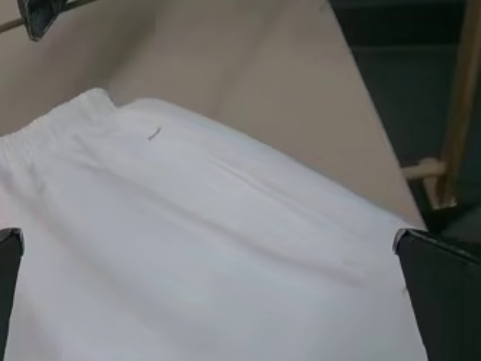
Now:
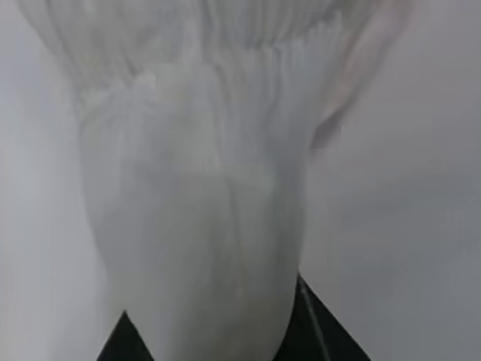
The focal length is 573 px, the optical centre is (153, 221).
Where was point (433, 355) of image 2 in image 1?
out of view
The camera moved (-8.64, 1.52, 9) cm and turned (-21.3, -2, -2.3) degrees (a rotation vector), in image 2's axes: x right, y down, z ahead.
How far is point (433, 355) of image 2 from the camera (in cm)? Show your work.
In image 1: out of view, so can't triangulate
Estimated depth ≈ 13.6 cm
